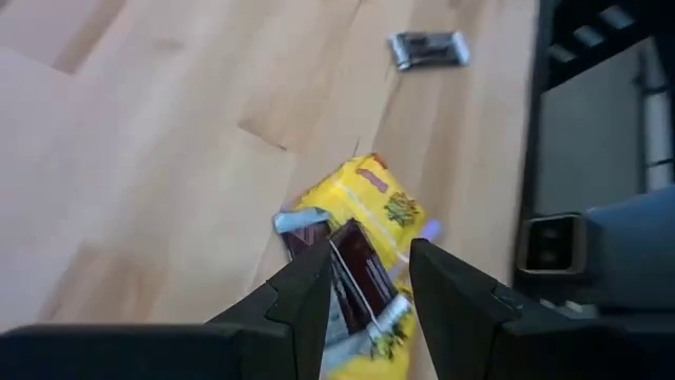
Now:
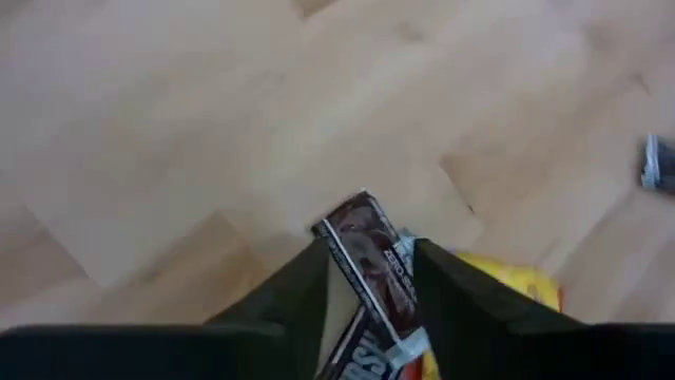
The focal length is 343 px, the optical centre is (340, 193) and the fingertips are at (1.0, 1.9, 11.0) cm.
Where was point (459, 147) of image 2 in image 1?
[251, 106]
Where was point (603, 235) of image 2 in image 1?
[392, 116]
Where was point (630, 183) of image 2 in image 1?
[393, 73]
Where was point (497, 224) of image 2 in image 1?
[307, 148]
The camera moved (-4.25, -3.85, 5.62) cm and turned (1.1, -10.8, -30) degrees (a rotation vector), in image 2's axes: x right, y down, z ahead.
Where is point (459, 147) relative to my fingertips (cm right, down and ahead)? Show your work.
Match in image 1: (251, 106)
Lens distortion: small
Corrected for the turn = (251, 106) rotated by (-1.1, 10.8, 30) degrees = (367, 98)
Parallax in x = 367 - 459 = -92 px
Pixels from centre = 367 - 340 = 27 px
Depth = (focal length × move right - pixels from centre × move ahead) / parallax = (343 × (-4.25) - 27 × 5.62) / (-92) = (-1457.75 - 151.74) / (-92) = -1609.49 / (-92) = 17.5 cm
Right of the camera = (x - centre x) × depth / focal length = (459 - 340) × 17.5 / 343 = 6.1 cm
Down from the camera = (y - centre y) × depth / focal length = (147 - 193) × 17.5 / 343 = -2.3 cm
From the fingertips = (right, down, depth) - fingertips = (6.1, -2.3, 17.5) - (1.0, 1.9, 11.0) = (5.1, -4.2, 6.5) cm
Between the fingers? no
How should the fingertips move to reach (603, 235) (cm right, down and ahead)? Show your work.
Match in image 1: (392, 116)
Lens distortion: small
Corrected for the turn = (392, 116) rotated by (-1.1, 10.8, 30) degrees = (490, 174)
Parallax in x = 490 - 603 = -113 px
Pixels from centre = 490 - 340 = 150 px
Depth = (focal length × move right - pixels from centre × move ahead) / parallax = (343 × (-4.25) - 150 × 5.62) / (-113) = (-1457.75 - 843) / (-113) = -2300.75 / (-113) = 20.4 cm
Right of the camera ≈ 15.9 cm
Down from the camera ≈ 2.6 cm
From the fingertips = (right, down, depth) - fingertips = (15.9, 2.6, 20.4) - (1.0, 1.9, 11.0) = (14.9, 0.7, 9.4) cm
Between the fingers? no
